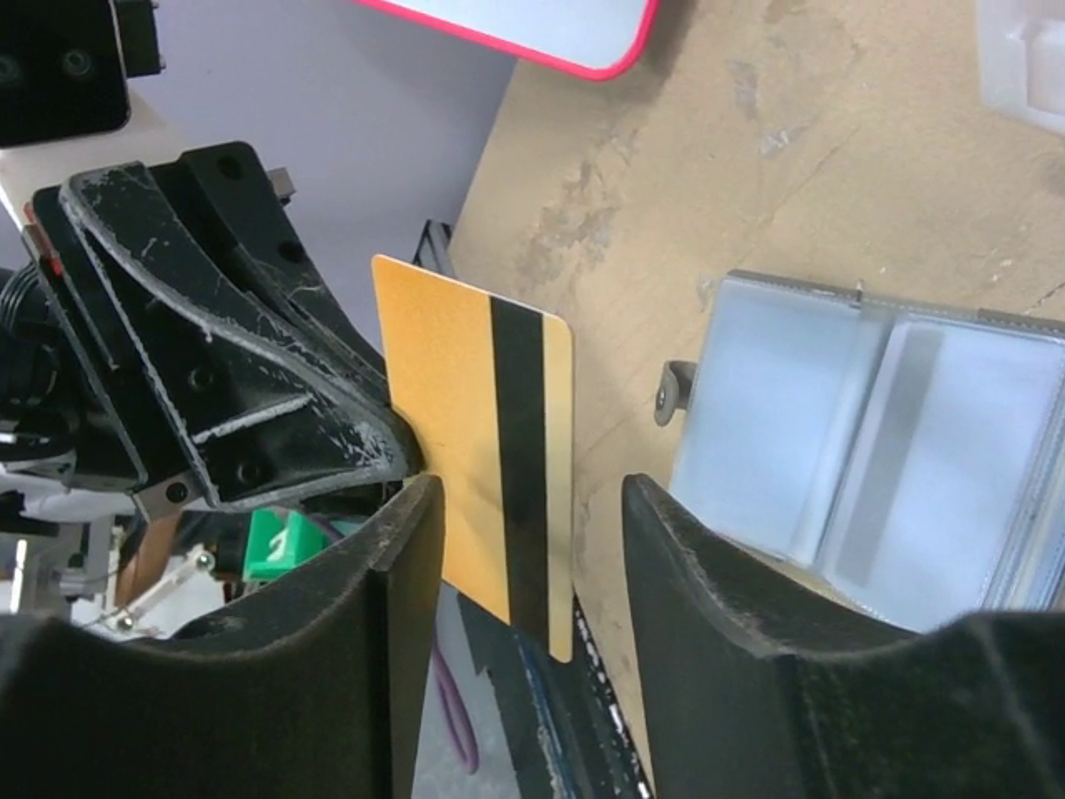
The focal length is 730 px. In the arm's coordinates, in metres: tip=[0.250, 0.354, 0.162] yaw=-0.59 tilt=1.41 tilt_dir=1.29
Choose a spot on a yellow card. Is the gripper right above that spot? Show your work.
Yellow card: pixel (480, 353)
Spot straight below the gripper: (531, 485)
Error right in the picture ≈ 0.011 m (as if seen from straight overhead; perspective puts the point's pixel left of the landing spot)
Error up in the picture ≈ 0.022 m
Picture right, in the arm's axes = (cos(yaw), sin(yaw)) = (cos(-0.59), sin(-0.59)) = (0.831, -0.556)
Picture up, in the arm's axes = (-sin(yaw), cos(yaw)) = (0.556, 0.831)
Move = error right × picture right + error up × picture up = 0.011 × (0.831, -0.556) + 0.022 × (0.556, 0.831) = (0.021, 0.012) m
New position = tip + move = (0.250, 0.354) + (0.021, 0.012) = (0.271, 0.366) m
Length of the move = √(0.021² + 0.012²) = 0.024 m
Lined up (within 0.02 m)? 0.024 ≥ 0.02, so no
